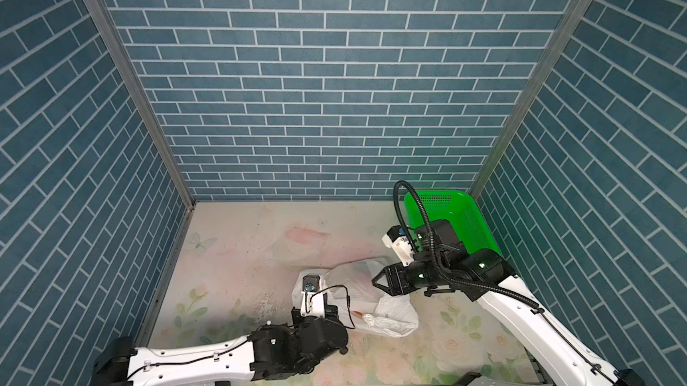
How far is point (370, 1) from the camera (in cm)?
74.1
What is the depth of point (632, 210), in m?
0.622
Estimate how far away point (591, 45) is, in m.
0.729
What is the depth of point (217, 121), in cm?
99.6
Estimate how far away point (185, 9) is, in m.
0.756
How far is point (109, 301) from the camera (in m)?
0.792
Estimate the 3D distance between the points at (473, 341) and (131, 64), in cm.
129.2
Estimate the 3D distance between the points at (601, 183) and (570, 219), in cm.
11.7
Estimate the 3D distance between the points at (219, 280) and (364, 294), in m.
0.501
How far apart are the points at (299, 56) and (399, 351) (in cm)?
89.9
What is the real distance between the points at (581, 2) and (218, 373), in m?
1.166
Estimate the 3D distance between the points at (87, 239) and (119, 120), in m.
0.363
